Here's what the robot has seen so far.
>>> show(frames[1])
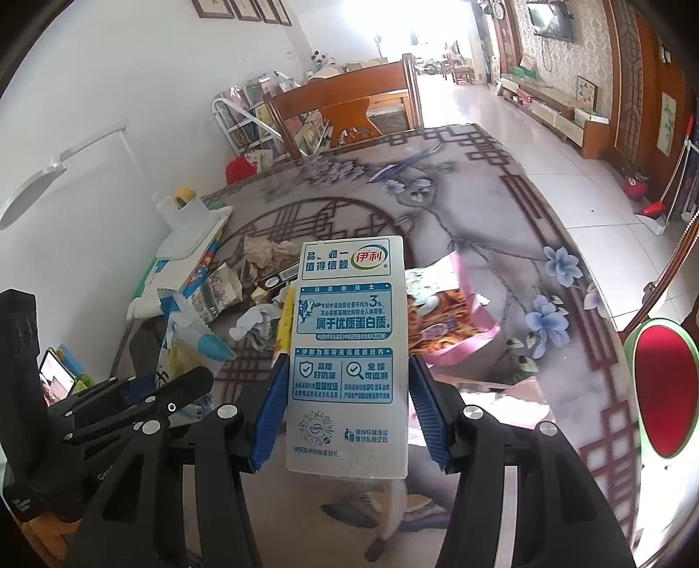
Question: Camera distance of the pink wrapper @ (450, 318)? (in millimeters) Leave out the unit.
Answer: 202

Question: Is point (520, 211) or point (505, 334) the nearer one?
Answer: point (505, 334)

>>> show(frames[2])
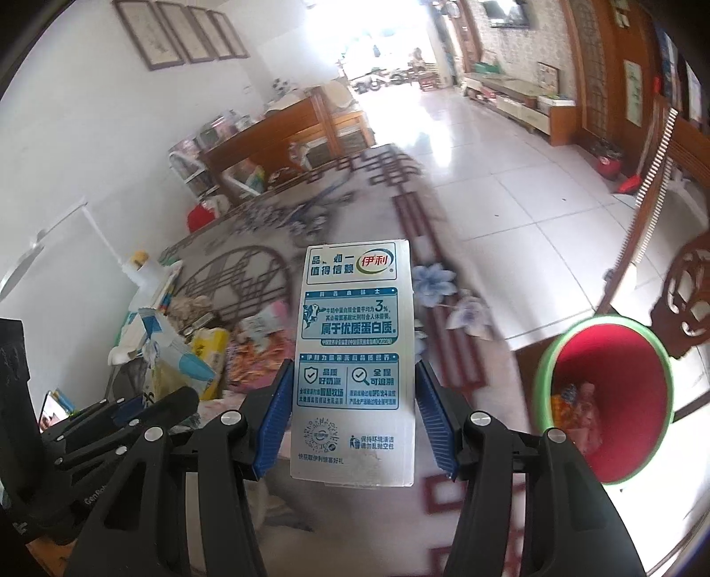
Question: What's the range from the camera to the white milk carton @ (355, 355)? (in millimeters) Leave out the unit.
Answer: 109

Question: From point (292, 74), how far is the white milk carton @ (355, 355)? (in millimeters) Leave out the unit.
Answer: 3838

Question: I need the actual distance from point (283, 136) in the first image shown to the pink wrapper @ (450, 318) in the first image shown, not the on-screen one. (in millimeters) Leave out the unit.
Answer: 700

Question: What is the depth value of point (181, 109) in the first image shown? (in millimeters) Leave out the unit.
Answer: 668

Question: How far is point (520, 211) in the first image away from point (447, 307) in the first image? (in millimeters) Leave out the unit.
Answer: 245

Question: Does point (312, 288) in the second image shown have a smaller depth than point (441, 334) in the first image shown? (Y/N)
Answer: Y

